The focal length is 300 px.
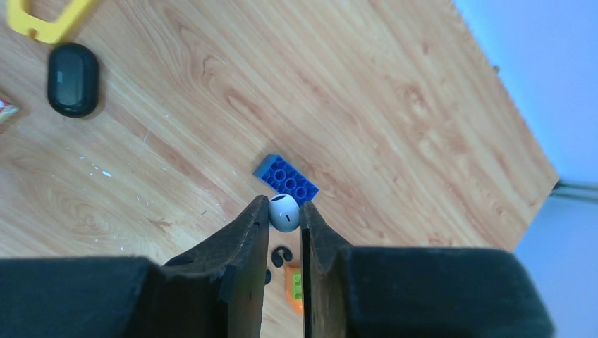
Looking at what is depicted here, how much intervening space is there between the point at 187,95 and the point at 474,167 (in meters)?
0.456

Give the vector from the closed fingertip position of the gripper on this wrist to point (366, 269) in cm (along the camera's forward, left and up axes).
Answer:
(-11.7, -1.4, 0.7)

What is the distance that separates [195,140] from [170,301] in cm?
31.6

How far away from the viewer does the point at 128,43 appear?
301mm

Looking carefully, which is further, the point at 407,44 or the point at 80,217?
the point at 407,44

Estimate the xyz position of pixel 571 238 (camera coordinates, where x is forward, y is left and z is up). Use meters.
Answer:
(0.540, -0.497, -0.128)

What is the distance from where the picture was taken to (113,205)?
0.308 metres

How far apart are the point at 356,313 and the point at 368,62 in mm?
418

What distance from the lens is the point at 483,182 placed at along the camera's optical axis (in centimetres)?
51.0

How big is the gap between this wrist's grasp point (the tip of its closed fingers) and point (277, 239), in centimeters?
24.1

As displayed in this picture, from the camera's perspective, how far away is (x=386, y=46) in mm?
416

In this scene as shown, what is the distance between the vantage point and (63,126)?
28.6 cm

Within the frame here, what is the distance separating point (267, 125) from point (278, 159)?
0.182 ft

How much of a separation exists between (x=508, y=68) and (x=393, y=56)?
0.750 feet

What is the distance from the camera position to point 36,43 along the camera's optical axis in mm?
274

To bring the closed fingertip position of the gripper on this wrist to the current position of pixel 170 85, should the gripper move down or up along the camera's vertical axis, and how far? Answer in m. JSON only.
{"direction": "up", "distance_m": 0.104}

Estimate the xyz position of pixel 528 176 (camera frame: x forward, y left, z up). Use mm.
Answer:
(556, -432, -17)

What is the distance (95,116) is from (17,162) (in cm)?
7.7

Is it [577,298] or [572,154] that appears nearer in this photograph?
[577,298]

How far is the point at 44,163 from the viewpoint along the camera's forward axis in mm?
283

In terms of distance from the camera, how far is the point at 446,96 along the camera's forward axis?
0.464m

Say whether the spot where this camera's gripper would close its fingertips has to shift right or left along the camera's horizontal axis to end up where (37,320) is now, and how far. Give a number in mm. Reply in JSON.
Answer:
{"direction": "left", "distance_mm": 20}

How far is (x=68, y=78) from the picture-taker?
0.266m

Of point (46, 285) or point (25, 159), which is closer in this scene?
point (46, 285)

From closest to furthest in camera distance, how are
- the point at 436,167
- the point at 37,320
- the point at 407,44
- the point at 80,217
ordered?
the point at 37,320, the point at 80,217, the point at 407,44, the point at 436,167

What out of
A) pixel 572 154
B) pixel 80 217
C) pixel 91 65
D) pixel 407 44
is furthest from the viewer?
pixel 572 154

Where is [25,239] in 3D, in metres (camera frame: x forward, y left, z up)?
(0.283, 0.255, -0.068)
